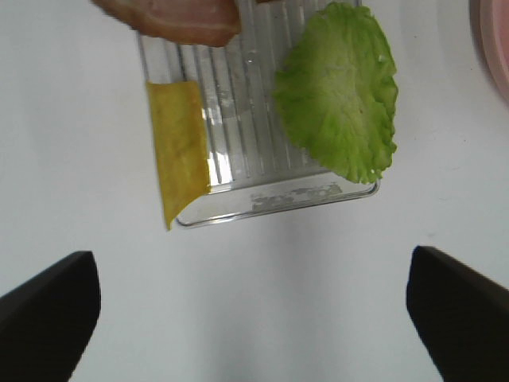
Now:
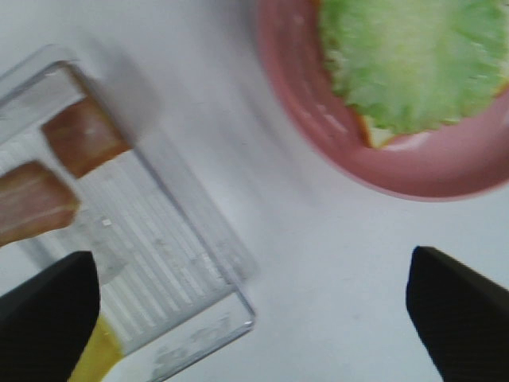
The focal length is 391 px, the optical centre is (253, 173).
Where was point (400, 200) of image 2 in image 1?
out of view
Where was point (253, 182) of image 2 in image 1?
[403, 75]
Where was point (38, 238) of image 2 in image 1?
[184, 48]
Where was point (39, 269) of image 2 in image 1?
[173, 79]
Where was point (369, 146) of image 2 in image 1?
out of view
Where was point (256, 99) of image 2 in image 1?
out of view
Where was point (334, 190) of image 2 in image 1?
[471, 112]
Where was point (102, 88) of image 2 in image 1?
out of view
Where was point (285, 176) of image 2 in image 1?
[434, 81]
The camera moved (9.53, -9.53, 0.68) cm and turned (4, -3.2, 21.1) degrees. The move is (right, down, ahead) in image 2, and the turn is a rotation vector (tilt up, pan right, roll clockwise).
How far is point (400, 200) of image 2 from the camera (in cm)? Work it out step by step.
In image 1: out of view, so can't triangulate
Depth by eye ≈ 28.2 cm
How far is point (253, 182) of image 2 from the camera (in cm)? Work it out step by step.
In image 1: (403, 75)
Lens distortion: small
Corrected for the turn = (403, 75) rotated by (-4, 3.2, -21.1) degrees = (384, 50)
Shift in y = 50 - 182 = -132 px
Pixels from centre = 50 - 173 = -123 px
Depth = (focal length · move down - pixels from centre · move ahead) / shift = (391 · (-9.53) - (-123) · 0.68) / (-132) = (-3726.23 - (-83.64)) / (-132) = -3642.59 / (-132) = 27.6 cm
